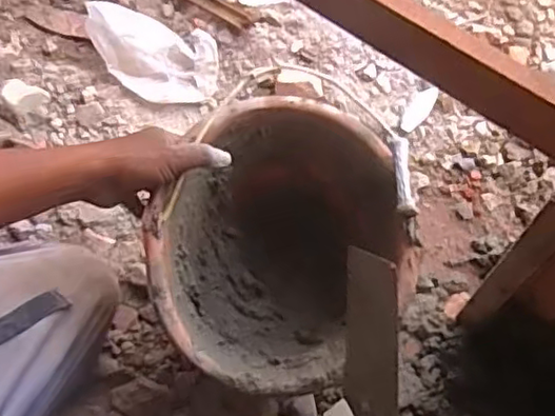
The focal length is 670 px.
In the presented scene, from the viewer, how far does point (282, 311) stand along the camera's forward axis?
816mm

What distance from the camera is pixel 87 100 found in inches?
38.07

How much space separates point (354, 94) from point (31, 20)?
0.525 metres

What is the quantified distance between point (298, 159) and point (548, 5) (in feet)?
1.735

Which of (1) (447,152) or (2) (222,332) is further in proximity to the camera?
(1) (447,152)

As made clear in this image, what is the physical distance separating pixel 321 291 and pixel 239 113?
0.240m

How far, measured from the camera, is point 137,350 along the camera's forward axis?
81.7cm

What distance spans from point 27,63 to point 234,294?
47.0cm

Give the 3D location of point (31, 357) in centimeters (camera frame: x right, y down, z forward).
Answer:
(-22.4, 13.6, 61.6)

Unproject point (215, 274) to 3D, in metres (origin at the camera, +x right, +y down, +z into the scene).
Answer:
(-0.074, 0.080, 0.805)

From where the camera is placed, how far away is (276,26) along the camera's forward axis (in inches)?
38.38

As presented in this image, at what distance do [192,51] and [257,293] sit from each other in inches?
14.96

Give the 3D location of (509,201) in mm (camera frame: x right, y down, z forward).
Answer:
(305, -8, 875)

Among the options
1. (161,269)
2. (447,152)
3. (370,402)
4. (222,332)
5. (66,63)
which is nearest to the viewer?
(370,402)

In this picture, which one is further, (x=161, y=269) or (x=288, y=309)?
(x=288, y=309)

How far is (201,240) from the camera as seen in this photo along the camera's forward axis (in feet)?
2.618

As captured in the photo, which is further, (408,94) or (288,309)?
(408,94)

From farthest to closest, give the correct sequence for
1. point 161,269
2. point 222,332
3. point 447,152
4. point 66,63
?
1. point 66,63
2. point 447,152
3. point 222,332
4. point 161,269

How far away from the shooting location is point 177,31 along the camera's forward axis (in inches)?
39.99

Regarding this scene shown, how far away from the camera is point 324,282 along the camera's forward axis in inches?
31.32

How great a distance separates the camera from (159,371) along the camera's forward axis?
2.638 ft

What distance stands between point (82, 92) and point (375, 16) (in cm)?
60.6

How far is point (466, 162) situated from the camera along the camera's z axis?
899 millimetres
